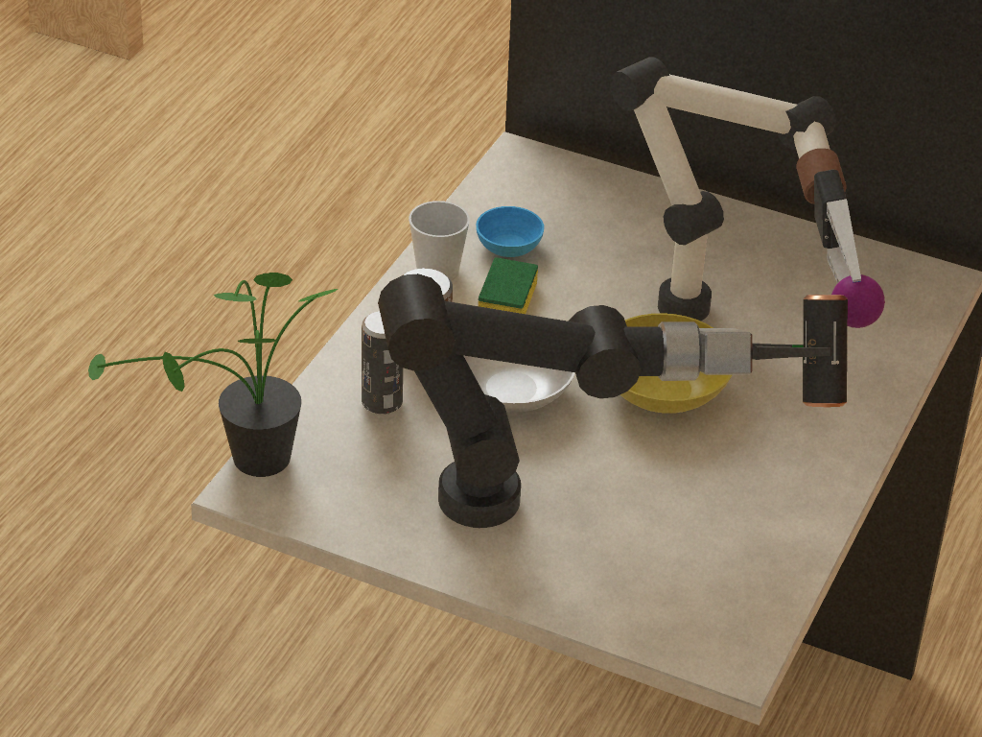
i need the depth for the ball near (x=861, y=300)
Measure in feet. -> The depth is 9.8 ft.
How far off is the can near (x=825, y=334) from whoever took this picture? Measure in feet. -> It's about 9.6 ft away.
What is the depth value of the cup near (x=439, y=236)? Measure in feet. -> It's about 10.7 ft away.
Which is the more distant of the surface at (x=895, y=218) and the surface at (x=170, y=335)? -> The surface at (x=170, y=335) lies farther out.
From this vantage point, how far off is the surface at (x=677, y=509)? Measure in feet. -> Its depth is about 9.9 ft.
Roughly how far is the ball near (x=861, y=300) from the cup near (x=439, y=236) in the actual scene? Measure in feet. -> Straight line: 2.0 ft.
